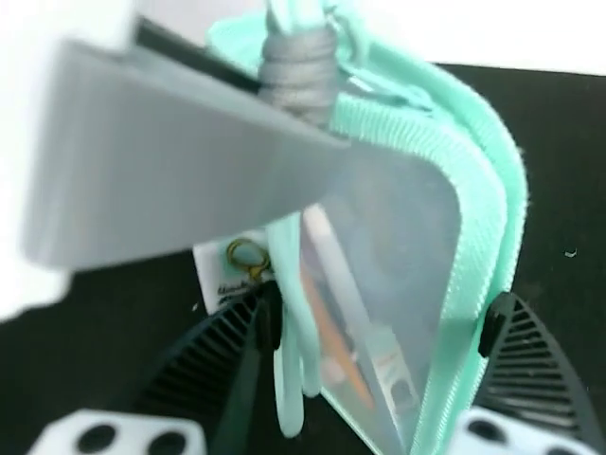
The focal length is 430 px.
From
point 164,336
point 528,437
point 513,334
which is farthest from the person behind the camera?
point 164,336

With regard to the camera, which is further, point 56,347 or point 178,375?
point 56,347

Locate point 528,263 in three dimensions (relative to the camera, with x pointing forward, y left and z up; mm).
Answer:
(298, -158, -29)

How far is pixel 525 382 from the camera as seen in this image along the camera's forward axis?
83 mm

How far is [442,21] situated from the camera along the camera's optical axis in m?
0.435

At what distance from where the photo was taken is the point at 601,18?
37.8 cm

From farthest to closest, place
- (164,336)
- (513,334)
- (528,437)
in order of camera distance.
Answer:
(164,336) → (513,334) → (528,437)

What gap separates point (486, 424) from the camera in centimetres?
7.1

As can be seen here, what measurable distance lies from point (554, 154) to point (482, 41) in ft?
0.477

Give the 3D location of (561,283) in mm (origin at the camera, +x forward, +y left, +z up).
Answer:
(288, -175, -42)

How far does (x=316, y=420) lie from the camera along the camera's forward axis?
0.865 ft

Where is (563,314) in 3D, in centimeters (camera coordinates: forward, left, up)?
(27.7, -17.0, -6.0)

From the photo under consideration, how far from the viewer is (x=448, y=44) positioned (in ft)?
1.416

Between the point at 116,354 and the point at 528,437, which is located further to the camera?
the point at 116,354

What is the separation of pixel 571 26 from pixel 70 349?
1.676 feet

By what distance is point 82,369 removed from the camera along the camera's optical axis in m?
0.326

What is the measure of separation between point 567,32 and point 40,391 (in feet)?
1.763

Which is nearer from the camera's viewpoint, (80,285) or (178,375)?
(178,375)

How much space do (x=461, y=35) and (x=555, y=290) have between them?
0.270m

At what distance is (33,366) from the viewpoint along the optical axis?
334mm

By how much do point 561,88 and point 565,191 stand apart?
0.373 ft

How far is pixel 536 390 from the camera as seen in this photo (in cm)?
8.1

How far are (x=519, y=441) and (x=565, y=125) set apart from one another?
36.2 centimetres
